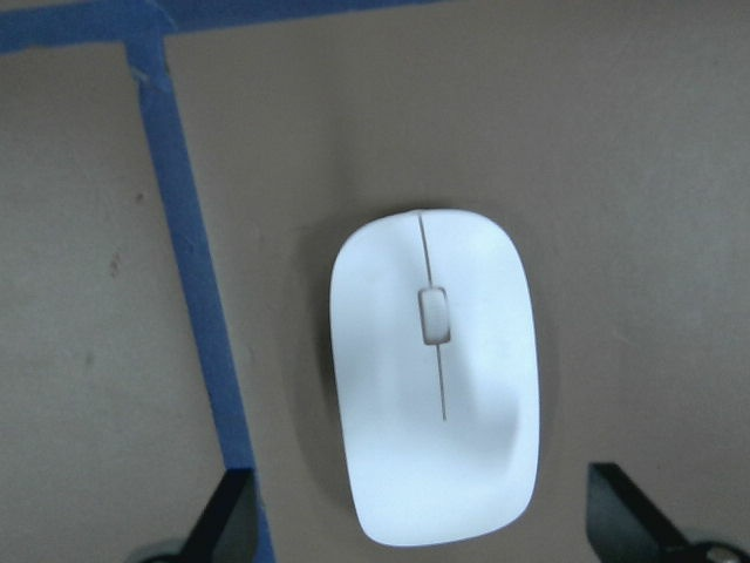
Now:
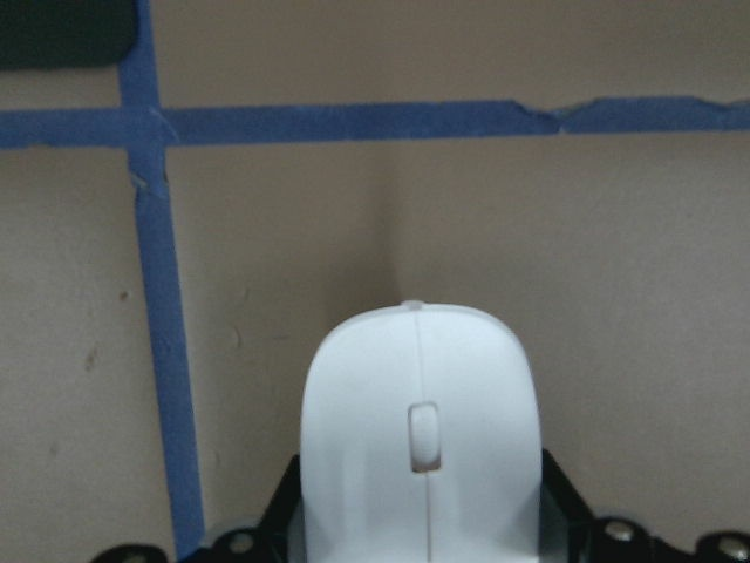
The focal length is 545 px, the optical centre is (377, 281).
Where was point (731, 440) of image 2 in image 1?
out of view
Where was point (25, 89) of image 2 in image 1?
out of view
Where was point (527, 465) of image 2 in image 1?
moved
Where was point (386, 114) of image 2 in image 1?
out of view
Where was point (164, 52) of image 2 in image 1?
out of view
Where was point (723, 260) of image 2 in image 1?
out of view
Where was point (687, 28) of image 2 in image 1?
out of view
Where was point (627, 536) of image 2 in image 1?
on the gripper
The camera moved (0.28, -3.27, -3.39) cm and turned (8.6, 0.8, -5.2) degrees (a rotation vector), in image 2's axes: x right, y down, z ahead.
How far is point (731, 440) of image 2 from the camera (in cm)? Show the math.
In image 1: out of view, so can't triangulate
Estimated depth ~ 19.9 cm
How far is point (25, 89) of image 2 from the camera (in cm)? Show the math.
In image 1: out of view, so can't triangulate
Estimated depth ~ 16.7 cm
